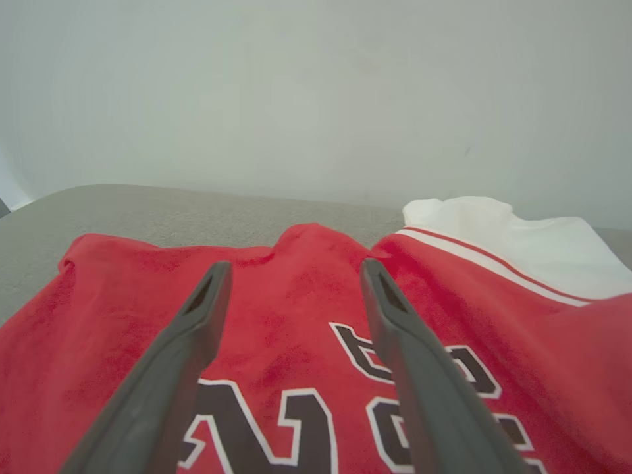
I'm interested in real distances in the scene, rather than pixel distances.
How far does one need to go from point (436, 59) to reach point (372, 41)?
0.072m

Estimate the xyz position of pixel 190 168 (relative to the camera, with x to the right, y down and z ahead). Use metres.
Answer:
(-0.225, -0.122, 0.572)

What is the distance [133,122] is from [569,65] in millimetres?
622

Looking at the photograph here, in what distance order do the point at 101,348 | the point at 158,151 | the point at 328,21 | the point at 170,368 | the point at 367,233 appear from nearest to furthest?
the point at 170,368
the point at 101,348
the point at 367,233
the point at 328,21
the point at 158,151

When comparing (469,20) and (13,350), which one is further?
(469,20)

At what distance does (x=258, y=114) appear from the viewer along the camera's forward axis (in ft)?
1.526

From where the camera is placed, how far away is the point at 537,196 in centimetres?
37.7

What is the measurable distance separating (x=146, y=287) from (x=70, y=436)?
0.086m

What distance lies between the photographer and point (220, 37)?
42.9 centimetres

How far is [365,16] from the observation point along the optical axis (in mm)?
356

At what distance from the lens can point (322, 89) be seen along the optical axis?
1.358 feet

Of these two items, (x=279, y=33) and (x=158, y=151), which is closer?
(x=279, y=33)

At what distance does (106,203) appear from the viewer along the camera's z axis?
1.322ft

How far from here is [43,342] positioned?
0.509ft

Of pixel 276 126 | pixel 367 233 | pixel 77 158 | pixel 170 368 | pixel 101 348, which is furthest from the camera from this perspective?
pixel 77 158

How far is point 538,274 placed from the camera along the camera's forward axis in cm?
18.3

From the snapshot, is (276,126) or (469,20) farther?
(276,126)

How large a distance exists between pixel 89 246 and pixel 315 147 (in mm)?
326

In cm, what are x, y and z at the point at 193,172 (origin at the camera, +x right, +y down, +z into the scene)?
(-22.0, -11.6, 57.2)

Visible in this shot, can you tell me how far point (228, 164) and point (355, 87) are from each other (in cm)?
24.2

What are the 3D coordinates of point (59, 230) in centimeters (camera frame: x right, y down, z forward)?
(-29.1, -0.8, 34.7)

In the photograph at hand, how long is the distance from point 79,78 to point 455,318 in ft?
2.342

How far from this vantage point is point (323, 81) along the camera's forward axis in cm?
40.8
